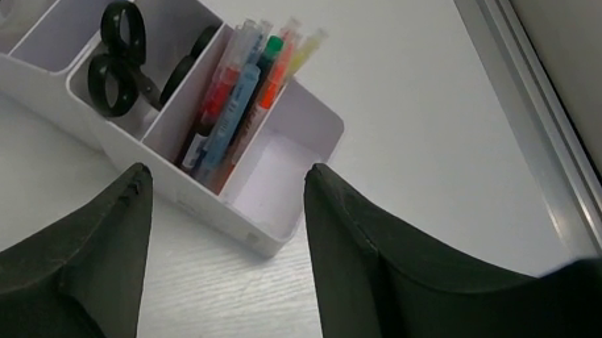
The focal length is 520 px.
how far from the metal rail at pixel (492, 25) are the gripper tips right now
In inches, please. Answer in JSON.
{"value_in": 16.8}

